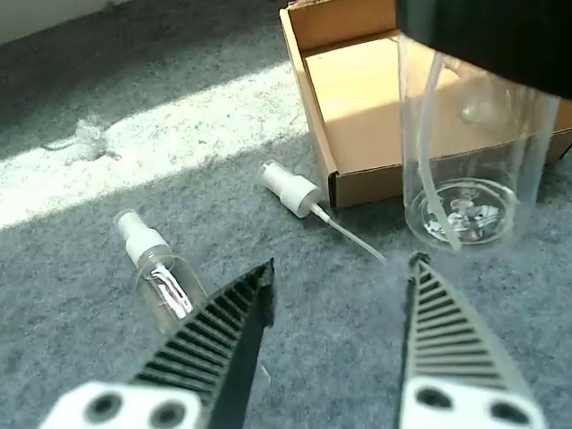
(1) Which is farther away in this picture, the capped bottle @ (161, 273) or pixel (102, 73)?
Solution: Pixel (102, 73)
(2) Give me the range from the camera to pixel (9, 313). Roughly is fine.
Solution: About 0.26 m
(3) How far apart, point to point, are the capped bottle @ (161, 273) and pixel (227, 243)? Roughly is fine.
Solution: About 0.05 m
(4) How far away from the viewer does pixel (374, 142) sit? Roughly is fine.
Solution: About 0.28 m
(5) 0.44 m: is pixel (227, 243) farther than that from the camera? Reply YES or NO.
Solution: NO
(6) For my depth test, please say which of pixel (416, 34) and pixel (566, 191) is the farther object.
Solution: Pixel (566, 191)
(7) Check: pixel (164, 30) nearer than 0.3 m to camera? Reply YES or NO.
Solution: NO
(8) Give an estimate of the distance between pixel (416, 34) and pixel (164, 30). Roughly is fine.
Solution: About 0.34 m
